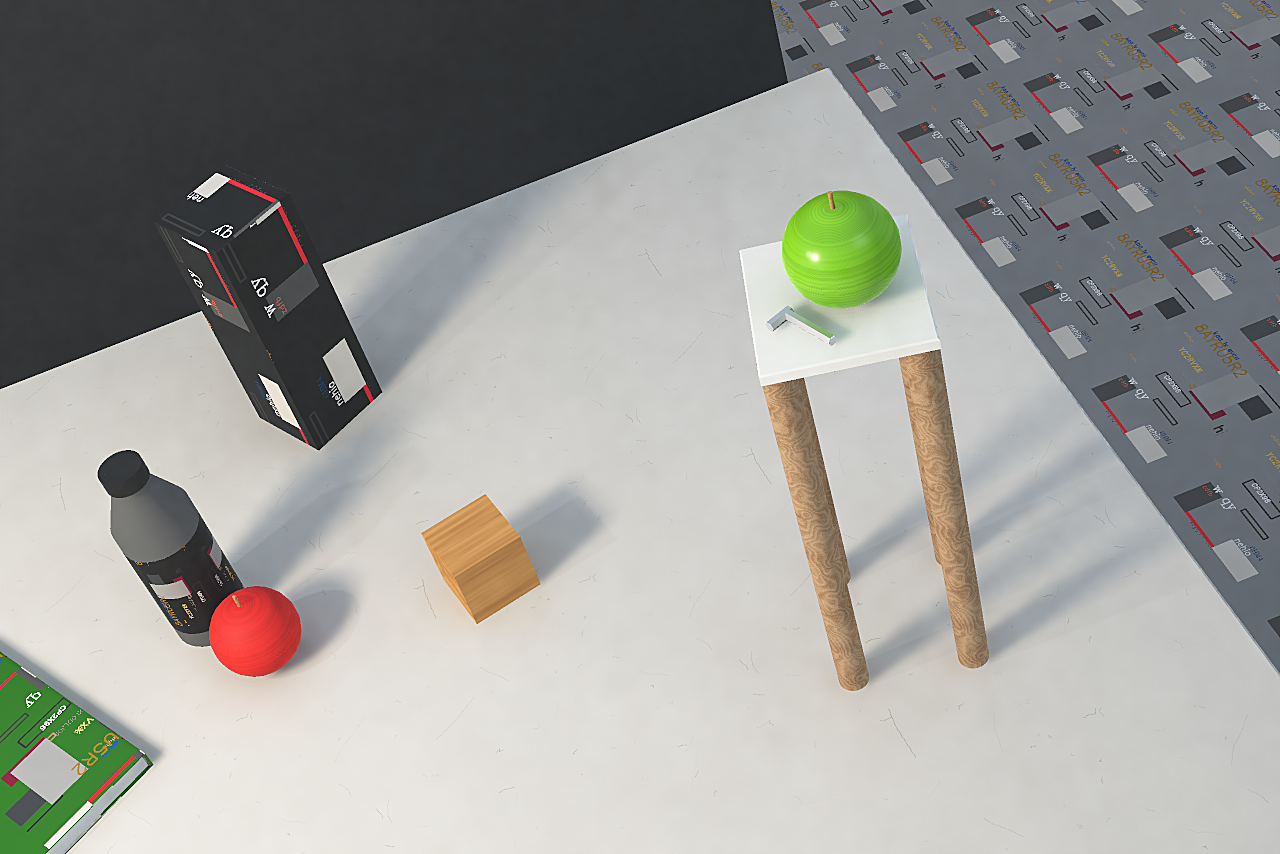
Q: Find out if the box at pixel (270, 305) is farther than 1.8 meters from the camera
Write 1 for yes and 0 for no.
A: 0
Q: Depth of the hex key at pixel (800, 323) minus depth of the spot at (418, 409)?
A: approx. -0.45 meters
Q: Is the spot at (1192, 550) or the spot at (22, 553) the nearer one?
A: the spot at (22, 553)
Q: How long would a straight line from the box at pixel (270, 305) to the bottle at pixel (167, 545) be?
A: approx. 0.19 meters
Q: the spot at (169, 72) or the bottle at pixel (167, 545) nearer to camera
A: the bottle at pixel (167, 545)
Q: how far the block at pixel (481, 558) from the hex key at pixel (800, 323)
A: approx. 0.35 meters
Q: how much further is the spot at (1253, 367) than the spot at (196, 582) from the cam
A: approx. 0.97 meters
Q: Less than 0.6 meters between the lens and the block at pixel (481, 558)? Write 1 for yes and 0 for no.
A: 0
